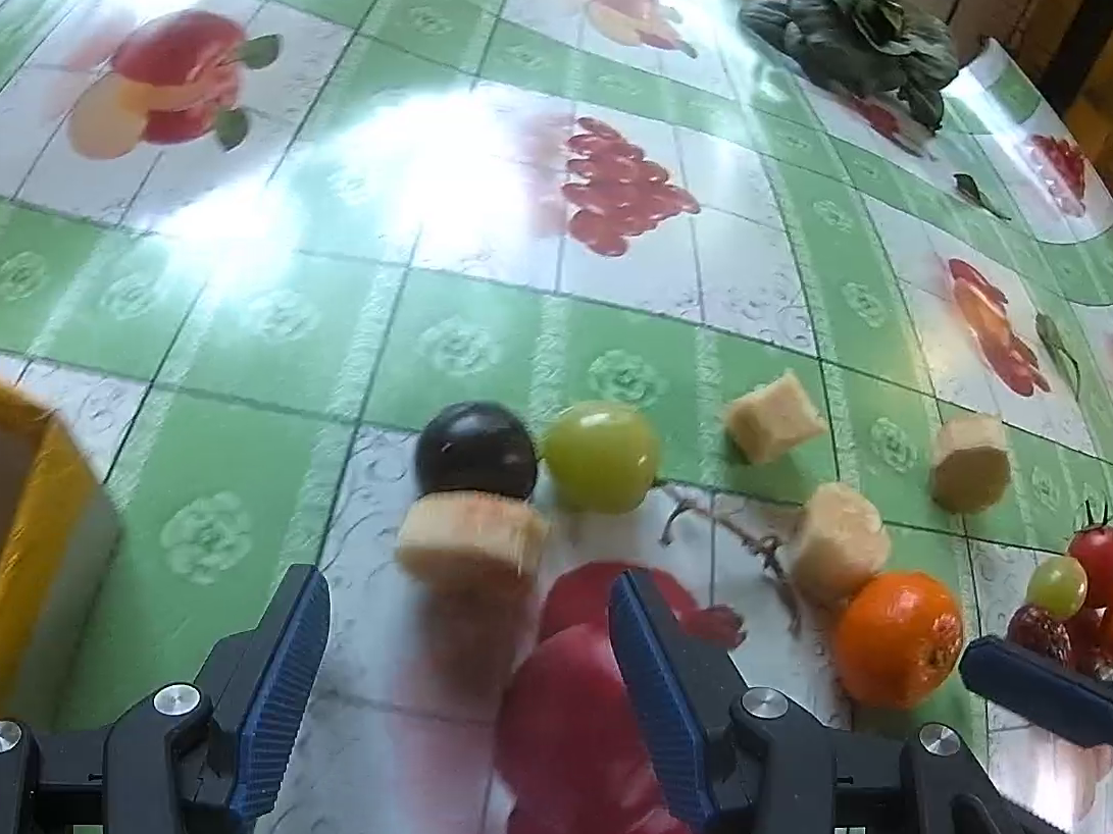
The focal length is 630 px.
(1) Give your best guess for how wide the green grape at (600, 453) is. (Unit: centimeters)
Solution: 2.8 cm
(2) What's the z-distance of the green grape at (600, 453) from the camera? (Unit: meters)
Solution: 0.140 m
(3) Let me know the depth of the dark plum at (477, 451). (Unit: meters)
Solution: 0.137 m
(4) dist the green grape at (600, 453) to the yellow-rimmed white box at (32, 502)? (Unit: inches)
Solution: 4.7 in
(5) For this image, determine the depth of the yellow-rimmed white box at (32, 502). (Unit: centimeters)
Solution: 9.6 cm
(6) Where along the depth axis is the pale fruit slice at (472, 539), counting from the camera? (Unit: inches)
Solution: 4.8 in
